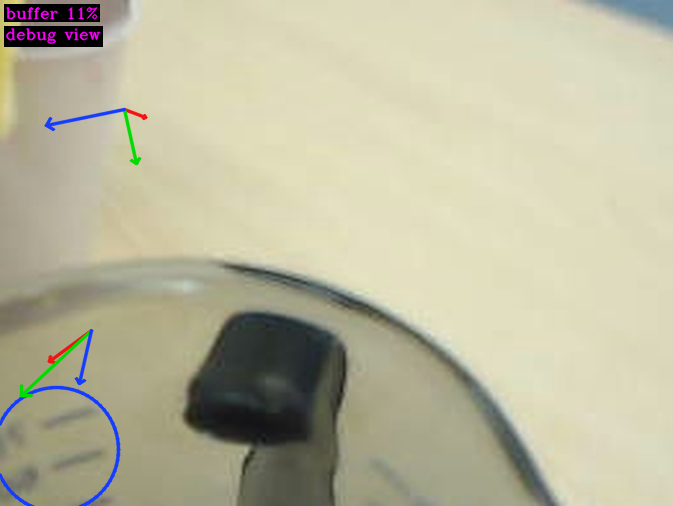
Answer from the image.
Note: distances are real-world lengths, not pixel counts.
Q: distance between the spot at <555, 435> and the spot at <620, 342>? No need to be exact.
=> About 57 millimetres.
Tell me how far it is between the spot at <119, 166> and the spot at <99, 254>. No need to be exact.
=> Around 61 millimetres, point to point.
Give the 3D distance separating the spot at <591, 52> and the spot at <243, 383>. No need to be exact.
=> Looks like 550 millimetres.
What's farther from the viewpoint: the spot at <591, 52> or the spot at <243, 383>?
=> The spot at <591, 52>.
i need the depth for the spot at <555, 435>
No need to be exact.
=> Maybe 346 millimetres.
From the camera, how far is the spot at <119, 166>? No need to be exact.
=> It's about 443 millimetres away.
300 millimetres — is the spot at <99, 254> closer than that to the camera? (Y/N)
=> N.
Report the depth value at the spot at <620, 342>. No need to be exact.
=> About 390 millimetres.
